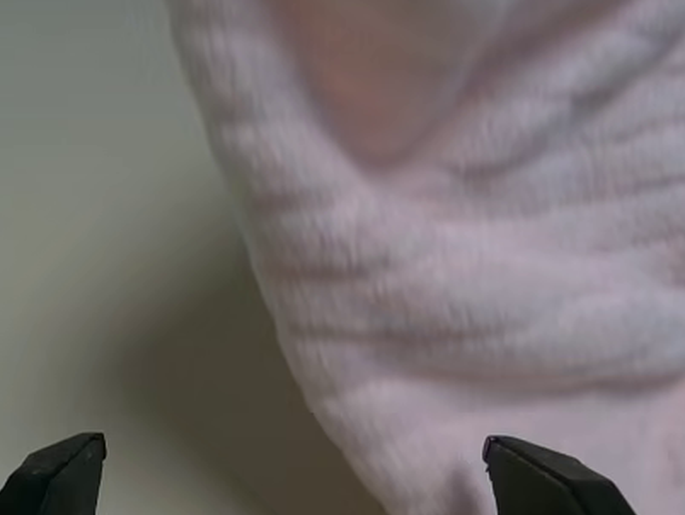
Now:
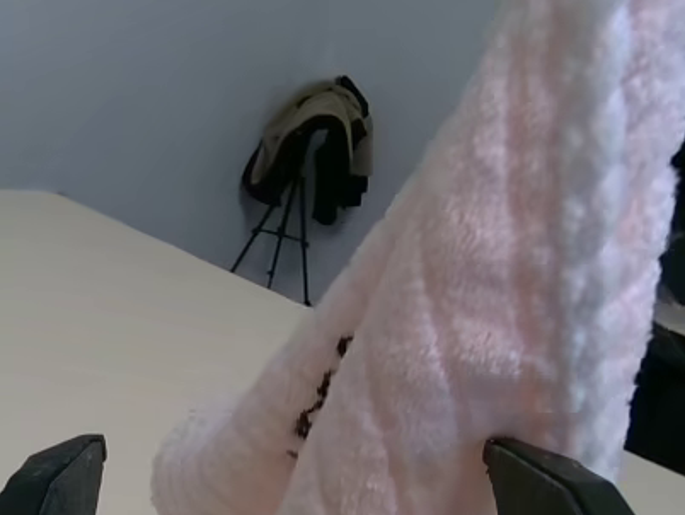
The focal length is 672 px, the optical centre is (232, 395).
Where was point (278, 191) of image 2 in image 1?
out of view
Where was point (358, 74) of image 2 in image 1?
out of view
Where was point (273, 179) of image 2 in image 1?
out of view
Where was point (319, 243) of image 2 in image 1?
out of view
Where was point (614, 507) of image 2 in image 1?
on the gripper
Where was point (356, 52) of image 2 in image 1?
out of view
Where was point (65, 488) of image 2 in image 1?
on the gripper
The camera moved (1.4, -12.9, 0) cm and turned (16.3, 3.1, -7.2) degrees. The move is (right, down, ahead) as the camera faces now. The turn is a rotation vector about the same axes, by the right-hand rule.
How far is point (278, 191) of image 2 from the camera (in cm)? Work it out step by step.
In image 1: out of view, so can't triangulate
Depth ≈ 217.1 cm
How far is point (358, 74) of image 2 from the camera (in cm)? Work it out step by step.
In image 1: out of view, so can't triangulate
Depth ≈ 211.3 cm
